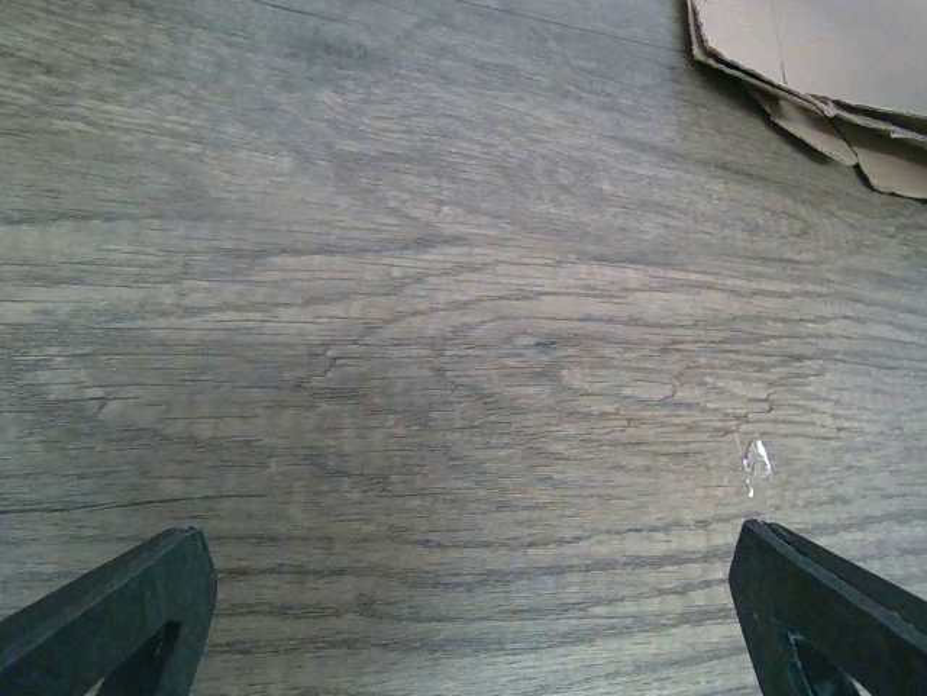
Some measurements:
Prompt: how much do we translate the arm in the plane at right angles to the fingers to target the wood grain
Response: It needs 20 mm to the left and 8 mm up.

Prompt: how much do we translate the arm in the plane at right angles to the fingers to target the brown creased cardboard paper box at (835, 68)
Response: It needs 217 mm to the right and 84 mm up.

Prompt: How much does the wrist need to advance for the fingertips to be even with the brown creased cardboard paper box?
Response: Estimated 302 mm.

Prompt: Suppose you drive the end effector forward by 200 mm. Would you still come up short of the wood grain?
Response: No.

